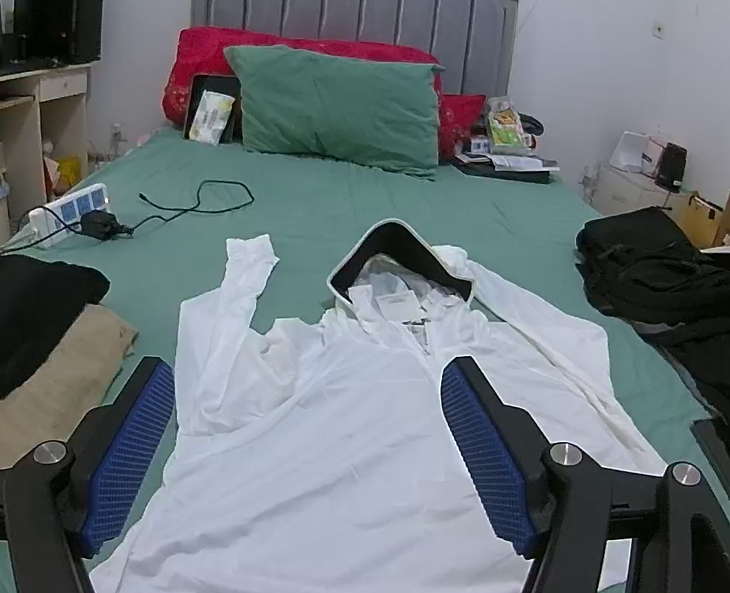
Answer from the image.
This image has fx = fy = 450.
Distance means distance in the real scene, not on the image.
distance between the point at <644, 185> and the point at <182, 208>: 82 inches.
the point at <135, 577> distance to camera: 10 inches.
deeper of the point at <182, 208> and the point at <644, 185>: The point at <644, 185>.
the point at <206, 3> depth from viewpoint: 61 inches.
far object the point at <43, 244> vs the point at <418, 480>: The point at <43, 244>.
